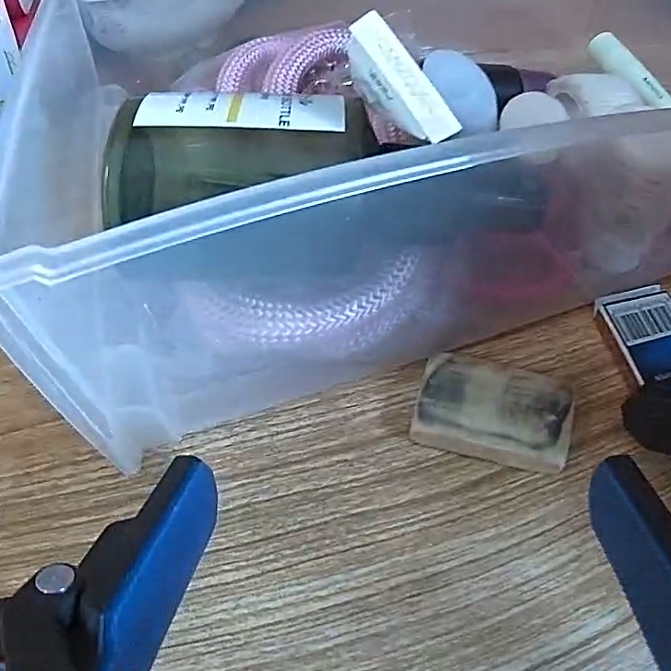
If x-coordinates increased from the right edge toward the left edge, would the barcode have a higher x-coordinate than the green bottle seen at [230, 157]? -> no
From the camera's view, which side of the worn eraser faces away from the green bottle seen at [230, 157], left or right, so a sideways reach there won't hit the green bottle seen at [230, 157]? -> right
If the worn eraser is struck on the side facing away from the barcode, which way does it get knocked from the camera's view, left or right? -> right
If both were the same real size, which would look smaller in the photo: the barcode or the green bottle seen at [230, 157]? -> the barcode
